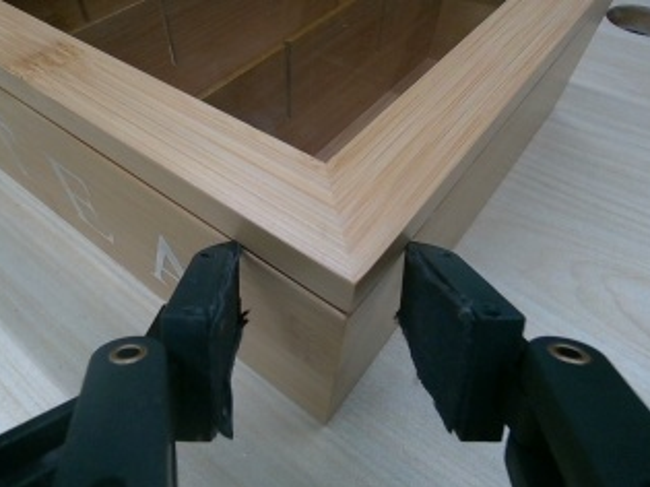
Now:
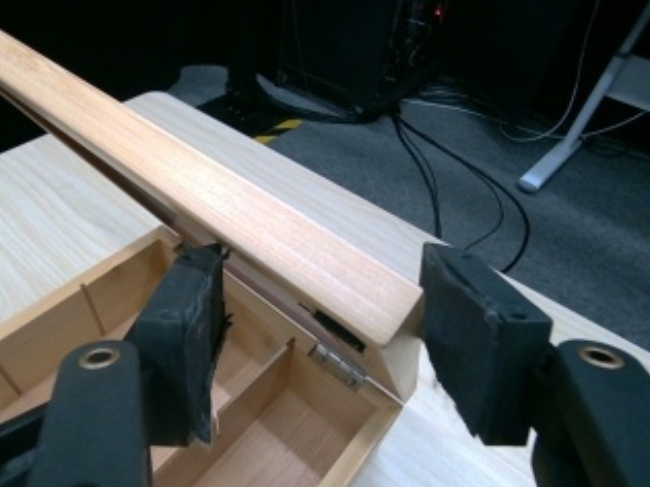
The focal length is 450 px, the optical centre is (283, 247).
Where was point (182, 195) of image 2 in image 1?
moved
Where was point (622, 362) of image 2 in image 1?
on the gripper
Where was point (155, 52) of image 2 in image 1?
out of view
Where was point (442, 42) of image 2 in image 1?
out of view
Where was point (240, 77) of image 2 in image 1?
out of view
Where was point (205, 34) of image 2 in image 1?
out of view
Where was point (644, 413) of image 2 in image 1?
on the gripper
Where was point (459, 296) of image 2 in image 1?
on the gripper
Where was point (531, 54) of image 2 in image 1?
out of view
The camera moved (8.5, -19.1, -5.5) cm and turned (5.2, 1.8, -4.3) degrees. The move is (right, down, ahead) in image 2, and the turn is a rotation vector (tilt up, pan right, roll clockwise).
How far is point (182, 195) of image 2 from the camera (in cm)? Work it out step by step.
Match in image 1: it moved, so can't triangulate
Estimated depth ~ 10.7 cm
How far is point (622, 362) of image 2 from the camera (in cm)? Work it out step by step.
Match in image 1: it moves with the camera, so can't triangulate
Estimated depth ~ 6.4 cm
